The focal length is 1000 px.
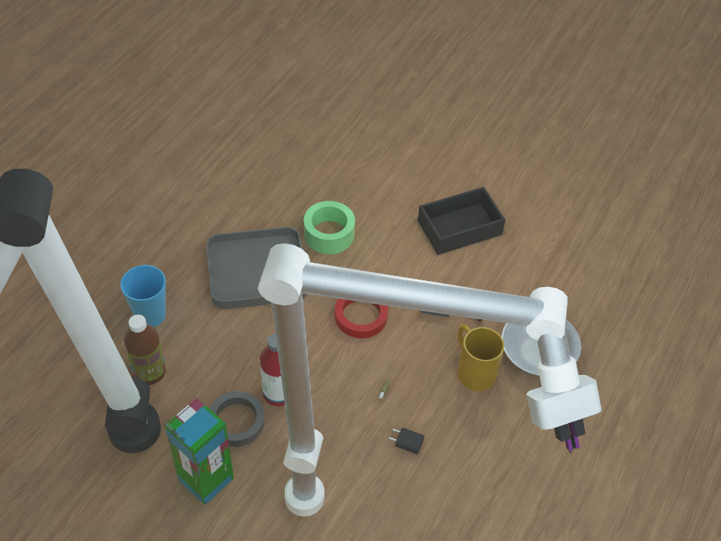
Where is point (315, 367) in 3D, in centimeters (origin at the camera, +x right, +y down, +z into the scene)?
(-8.8, 18.7, 194.5)

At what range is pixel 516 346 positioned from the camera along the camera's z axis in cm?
198.3

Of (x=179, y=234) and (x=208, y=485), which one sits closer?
(x=208, y=485)

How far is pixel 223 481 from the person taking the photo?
1.765 metres

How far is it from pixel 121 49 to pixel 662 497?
5.368 feet

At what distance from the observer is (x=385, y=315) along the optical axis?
199.5 centimetres

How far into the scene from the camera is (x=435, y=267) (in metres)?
2.103

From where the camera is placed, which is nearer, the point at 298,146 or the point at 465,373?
the point at 465,373

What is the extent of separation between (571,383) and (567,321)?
1.935 ft

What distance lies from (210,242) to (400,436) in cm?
59.5

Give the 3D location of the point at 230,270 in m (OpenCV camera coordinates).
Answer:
(-0.268, 0.001, 2.076)

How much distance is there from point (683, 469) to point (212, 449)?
0.860 metres

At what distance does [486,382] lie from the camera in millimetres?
1903

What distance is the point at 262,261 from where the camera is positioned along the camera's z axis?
2094mm

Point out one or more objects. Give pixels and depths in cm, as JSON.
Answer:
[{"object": "tray", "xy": [242, 264], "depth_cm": 208.7}, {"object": "bin", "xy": [460, 220], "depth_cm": 218.2}]

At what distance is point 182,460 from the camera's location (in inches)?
66.25

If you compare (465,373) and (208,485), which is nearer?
(208,485)

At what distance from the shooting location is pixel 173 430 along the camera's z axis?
5.324 feet
